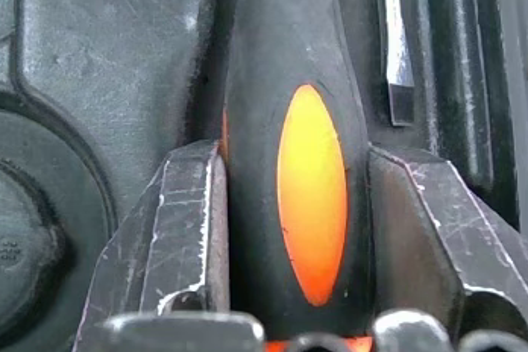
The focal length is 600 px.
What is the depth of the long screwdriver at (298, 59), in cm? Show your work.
Actual size ≈ 2.0 cm
Edges: (229, 62), (347, 57)
Apparent size = √((347 - 229)² + (62 - 57)²) = 118 px
Depth = focal length × actual size / apparent size = 600 × 2.0 / 118 = 10.2 cm
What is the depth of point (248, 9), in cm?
10.3
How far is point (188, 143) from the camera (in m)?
0.102
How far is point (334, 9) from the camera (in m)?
0.103
